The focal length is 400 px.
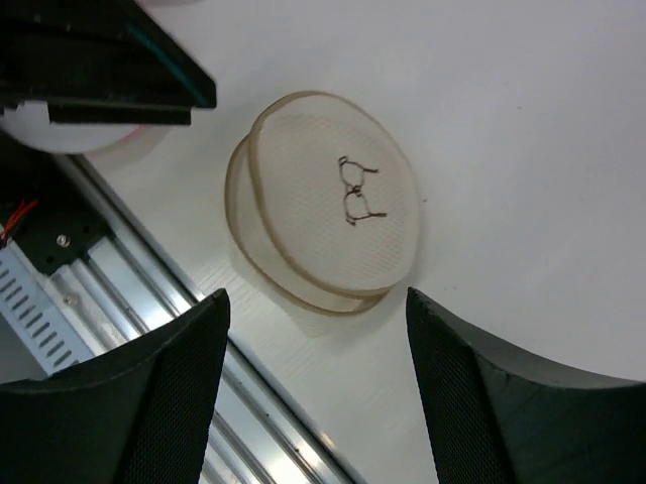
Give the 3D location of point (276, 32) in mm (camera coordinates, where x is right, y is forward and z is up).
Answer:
(-45, 394, 212)

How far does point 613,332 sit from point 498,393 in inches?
13.38

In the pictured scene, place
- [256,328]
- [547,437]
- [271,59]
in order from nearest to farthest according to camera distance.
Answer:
[547,437], [256,328], [271,59]

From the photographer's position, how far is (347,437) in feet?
1.045

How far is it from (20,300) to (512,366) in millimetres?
404

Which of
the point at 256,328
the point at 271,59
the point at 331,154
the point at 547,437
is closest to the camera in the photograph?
the point at 547,437

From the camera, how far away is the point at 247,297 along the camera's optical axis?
13.50 inches

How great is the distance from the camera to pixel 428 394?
4.68 inches

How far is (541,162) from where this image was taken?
0.362 metres

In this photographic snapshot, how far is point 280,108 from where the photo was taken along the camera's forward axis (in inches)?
10.84

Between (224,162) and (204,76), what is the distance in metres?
0.213

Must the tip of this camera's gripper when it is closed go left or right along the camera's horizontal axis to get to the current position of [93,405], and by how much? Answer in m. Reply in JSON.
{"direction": "left", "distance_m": 0.034}

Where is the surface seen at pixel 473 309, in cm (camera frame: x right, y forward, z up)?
(13.1, 33.7, -5.7)

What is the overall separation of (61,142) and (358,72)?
283mm

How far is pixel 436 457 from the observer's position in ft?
0.368

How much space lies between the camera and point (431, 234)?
35.1 centimetres

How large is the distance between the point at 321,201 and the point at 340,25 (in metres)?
0.225

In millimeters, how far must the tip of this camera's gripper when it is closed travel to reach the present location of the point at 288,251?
110

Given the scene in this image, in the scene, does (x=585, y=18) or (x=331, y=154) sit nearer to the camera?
(x=331, y=154)

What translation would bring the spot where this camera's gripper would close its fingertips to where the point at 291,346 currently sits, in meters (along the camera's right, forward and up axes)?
(-0.023, 0.185, -0.067)

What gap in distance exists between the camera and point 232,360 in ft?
1.091

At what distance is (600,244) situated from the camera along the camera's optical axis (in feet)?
1.136

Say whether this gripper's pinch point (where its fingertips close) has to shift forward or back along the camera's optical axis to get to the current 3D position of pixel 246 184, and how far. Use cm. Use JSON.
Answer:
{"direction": "forward", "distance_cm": 10.7}

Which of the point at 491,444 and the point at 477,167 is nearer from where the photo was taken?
the point at 491,444

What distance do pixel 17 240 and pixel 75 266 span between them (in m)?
0.053

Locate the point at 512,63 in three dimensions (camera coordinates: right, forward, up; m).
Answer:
(0.188, 0.384, 0.177)
